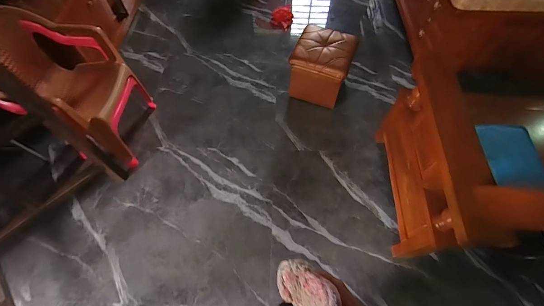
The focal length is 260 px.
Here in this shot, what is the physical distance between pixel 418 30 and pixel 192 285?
7.170 feet

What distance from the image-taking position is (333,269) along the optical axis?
4.024 feet

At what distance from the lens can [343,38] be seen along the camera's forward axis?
1.572 metres

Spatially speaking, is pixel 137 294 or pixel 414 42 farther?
pixel 414 42

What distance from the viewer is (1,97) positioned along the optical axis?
3.284 ft

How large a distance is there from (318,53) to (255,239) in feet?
3.529

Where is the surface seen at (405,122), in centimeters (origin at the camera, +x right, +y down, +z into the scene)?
(61.9, -13.9, 120.7)

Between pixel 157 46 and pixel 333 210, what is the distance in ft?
6.126

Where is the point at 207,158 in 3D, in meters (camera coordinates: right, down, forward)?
(-0.378, 0.030, 1.536)

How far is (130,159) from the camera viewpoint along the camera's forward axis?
1.458 meters

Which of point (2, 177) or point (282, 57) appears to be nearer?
point (2, 177)

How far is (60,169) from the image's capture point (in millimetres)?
1557

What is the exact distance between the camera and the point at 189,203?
1.390m

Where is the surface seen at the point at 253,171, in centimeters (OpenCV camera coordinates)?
(-10.5, 10.2, 147.2)

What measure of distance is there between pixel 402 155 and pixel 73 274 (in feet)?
5.352

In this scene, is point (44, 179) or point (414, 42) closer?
point (44, 179)

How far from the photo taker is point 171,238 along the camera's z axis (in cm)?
130.2

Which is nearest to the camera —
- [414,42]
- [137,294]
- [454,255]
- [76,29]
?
[454,255]

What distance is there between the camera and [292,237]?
130.2 centimetres

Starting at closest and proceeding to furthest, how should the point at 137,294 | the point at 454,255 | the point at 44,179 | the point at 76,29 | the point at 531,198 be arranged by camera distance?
the point at 531,198
the point at 454,255
the point at 137,294
the point at 76,29
the point at 44,179

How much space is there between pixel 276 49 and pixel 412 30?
103.0 cm

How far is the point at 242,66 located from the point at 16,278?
67.37 inches

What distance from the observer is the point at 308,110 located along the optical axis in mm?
1750
